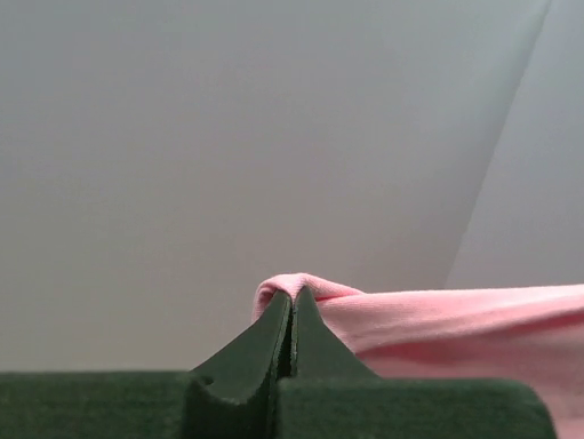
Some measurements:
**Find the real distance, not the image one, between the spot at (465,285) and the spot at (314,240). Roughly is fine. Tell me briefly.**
Just about 18 inches.

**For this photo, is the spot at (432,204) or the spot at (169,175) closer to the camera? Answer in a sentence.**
The nearer one is the spot at (169,175).

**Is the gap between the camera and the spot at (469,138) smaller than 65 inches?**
yes

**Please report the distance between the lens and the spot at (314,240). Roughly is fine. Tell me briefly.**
30 inches from the camera.

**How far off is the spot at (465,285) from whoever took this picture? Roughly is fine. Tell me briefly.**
About 40 inches.

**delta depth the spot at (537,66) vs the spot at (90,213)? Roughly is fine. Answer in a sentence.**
It's 14 inches farther away.

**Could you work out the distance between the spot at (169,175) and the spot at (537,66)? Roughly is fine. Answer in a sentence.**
That's roughly 30 inches.

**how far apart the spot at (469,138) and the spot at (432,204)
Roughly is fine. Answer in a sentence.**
I'd say 6 inches.

